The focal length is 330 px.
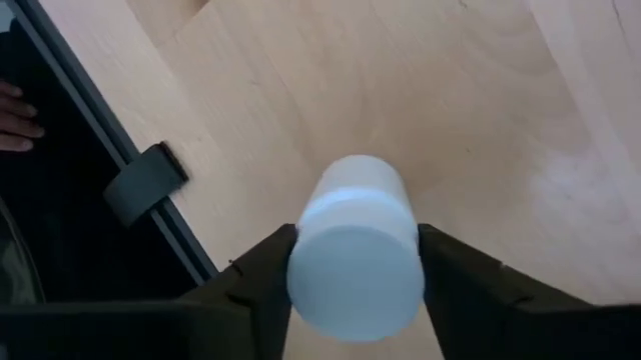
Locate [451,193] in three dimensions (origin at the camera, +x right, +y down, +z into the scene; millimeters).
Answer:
(58, 5, 145)

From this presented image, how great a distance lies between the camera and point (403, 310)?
0.09 metres

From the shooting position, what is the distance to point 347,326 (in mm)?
88

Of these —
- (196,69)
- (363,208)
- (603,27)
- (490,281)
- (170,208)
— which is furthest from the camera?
(170,208)

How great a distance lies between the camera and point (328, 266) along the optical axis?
3.29 inches

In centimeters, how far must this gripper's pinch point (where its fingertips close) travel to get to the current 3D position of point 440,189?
5.9

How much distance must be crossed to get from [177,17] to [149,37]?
0.76 inches

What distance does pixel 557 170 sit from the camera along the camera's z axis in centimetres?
13.1

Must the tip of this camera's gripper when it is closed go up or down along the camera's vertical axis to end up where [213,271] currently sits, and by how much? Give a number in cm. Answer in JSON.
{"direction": "down", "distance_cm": 3.6}

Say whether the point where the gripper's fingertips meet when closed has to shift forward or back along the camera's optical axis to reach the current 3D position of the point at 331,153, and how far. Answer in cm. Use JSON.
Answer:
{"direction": "forward", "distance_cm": 4.5}

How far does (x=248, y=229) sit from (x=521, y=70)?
0.15m

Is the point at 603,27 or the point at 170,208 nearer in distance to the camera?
the point at 603,27

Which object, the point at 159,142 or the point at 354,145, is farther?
the point at 159,142

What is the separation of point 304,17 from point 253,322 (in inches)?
4.91

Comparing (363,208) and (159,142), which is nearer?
(363,208)

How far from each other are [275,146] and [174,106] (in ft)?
0.19

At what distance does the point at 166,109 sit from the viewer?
169mm

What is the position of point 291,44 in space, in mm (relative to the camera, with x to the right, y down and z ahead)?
(-13, -61, 144)

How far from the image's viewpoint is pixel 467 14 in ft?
0.41

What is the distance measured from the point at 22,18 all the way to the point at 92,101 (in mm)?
54

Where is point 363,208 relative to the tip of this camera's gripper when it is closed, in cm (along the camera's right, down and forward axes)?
(0.1, -1.1, -2.1)

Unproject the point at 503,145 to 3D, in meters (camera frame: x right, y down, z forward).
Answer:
(0.076, -0.015, 0.134)

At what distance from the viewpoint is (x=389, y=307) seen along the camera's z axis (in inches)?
3.36

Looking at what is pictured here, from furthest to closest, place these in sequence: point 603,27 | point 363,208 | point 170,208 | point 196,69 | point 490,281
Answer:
1. point 170,208
2. point 196,69
3. point 603,27
4. point 363,208
5. point 490,281

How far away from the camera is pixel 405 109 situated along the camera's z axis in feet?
0.46

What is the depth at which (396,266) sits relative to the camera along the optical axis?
0.08 metres
